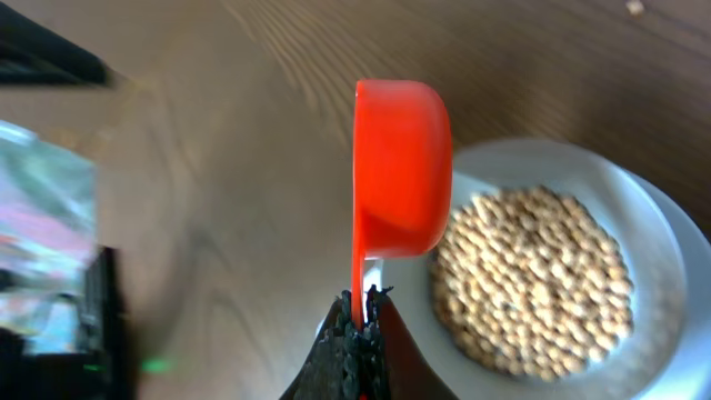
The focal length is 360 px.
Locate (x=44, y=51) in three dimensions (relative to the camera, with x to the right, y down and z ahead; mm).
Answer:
(-127, -61, 148)

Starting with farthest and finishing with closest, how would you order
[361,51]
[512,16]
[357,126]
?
[361,51], [512,16], [357,126]

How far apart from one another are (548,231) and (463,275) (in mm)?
47

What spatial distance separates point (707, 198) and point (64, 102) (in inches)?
37.92

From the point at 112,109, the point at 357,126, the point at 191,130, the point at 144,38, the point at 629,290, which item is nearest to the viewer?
the point at 357,126

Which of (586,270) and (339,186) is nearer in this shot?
(586,270)

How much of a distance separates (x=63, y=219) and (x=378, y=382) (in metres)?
1.091

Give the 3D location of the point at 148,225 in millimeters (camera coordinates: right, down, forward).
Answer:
(-299, 39, 526)

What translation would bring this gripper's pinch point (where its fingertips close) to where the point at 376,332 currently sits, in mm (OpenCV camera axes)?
(5, -7, -21)

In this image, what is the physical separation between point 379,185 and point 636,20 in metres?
0.251

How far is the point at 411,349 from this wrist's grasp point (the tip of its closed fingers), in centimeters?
3.0

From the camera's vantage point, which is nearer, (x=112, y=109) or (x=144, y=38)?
(x=144, y=38)

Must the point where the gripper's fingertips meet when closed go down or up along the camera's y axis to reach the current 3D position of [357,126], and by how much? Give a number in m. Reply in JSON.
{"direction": "up", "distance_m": 0.055}

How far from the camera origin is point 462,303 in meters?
0.190

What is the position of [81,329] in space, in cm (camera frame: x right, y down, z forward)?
(-35.5, 17.3, 46.9)

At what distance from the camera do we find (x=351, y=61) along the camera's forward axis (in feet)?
1.266

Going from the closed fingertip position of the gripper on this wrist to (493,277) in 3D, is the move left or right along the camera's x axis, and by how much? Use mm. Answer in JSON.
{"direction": "right", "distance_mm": 73}

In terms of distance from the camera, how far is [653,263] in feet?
0.450

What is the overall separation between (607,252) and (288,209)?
0.271 meters

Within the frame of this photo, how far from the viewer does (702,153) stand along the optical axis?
19.3cm

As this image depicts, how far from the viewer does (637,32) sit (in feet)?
0.760

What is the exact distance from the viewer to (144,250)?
508 mm

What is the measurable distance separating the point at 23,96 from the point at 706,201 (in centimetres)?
98.4

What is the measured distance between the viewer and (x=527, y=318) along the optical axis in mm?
173

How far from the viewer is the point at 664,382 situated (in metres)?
0.146

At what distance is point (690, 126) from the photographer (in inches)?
7.87
